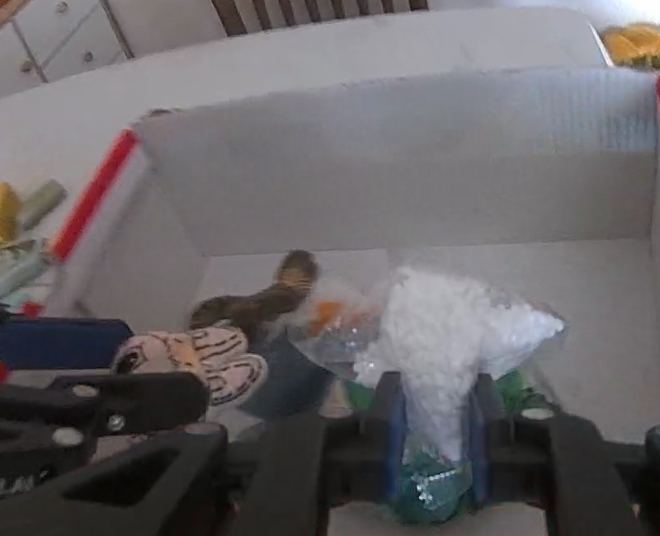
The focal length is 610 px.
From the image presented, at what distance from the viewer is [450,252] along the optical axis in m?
0.338

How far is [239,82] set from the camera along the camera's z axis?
54.8cm

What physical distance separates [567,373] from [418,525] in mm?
99

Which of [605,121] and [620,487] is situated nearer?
[620,487]

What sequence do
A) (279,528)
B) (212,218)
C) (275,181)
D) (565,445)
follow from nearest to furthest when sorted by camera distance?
(279,528), (565,445), (275,181), (212,218)

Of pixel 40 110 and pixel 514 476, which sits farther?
pixel 40 110

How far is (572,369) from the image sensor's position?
0.268m

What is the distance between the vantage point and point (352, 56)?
0.516 meters

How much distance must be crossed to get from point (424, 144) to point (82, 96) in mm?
508

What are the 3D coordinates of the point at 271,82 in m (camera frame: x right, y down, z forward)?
(-0.056, -0.163, 0.530)

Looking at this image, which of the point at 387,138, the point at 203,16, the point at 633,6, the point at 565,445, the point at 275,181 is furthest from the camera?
the point at 203,16

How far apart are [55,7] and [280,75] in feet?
3.065

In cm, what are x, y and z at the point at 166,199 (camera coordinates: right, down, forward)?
(-10.0, -4.0, 36.2)

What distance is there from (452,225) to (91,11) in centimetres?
128.3

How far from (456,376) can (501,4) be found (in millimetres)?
1248

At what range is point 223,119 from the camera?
312 millimetres

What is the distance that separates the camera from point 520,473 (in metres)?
0.092

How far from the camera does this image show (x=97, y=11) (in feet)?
4.286

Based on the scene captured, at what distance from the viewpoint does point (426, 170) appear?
0.306 metres

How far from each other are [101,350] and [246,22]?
3.825 ft

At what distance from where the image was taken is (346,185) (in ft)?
1.073

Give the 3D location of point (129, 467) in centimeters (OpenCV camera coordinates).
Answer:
(-3.0, 2.9, 8.4)

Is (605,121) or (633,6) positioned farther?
(633,6)
